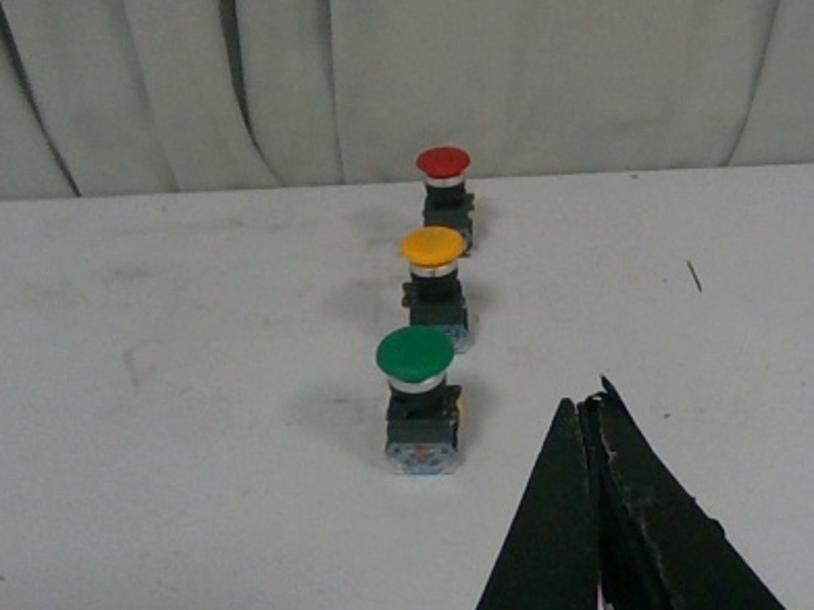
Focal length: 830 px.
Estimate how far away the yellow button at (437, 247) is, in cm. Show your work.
True size ~ 3.6 cm
Edges: (402, 247), (463, 247)
Size in pixels = 463 - 402 = 61 px
Depth = focal length * true size / size in pixels = 830 * 3.6 / 61 = 49.0 cm
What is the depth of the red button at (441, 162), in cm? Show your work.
True size ~ 3.6 cm
Edges: (417, 162), (469, 162)
Size in pixels = 469 - 417 = 52 px
Depth = focal length * true size / size in pixels = 830 * 3.6 / 52 = 57.5 cm
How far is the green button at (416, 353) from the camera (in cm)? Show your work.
True size ~ 3.6 cm
Edges: (377, 353), (452, 353)
Size in pixels = 452 - 377 = 75 px
Depth = focal length * true size / size in pixels = 830 * 3.6 / 75 = 39.8 cm
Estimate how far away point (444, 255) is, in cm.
48.0
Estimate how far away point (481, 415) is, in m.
0.470
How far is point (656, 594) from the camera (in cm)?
7.0
